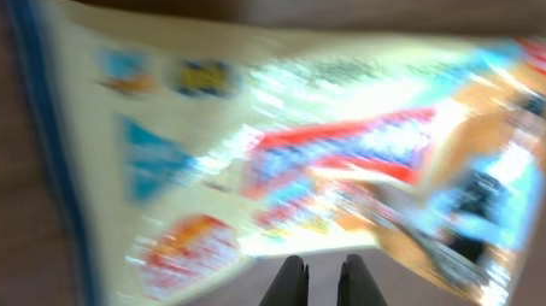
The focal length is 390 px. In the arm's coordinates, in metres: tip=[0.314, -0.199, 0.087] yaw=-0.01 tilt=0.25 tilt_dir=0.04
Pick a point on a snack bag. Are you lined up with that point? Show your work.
Snack bag: pixel (250, 142)
Where the gripper would land: (265, 131)
Gap right in the image ≈ -0.007 m
Gap up in the image ≈ -0.005 m
Image right, in the arm's axes = (cos(yaw), sin(yaw)) = (cos(-0.01), sin(-0.01)) = (1.000, -0.010)
Image up, in the arm's axes = (-sin(yaw), cos(yaw)) = (0.010, 1.000)
Move = gap right · image right + gap up · image up = -0.007 · (1.000, -0.010) + (-0.005) · (0.010, 1.000) = (-0.007, -0.005) m
Goal = tip + move = (0.314, -0.199) + (-0.007, -0.005) = (0.307, -0.204) m
Length of the move = √((-0.007)² + (-0.005)²) = 0.009 m
Lined up (within 0.02 m)? 0.009 < 0.02, so yes
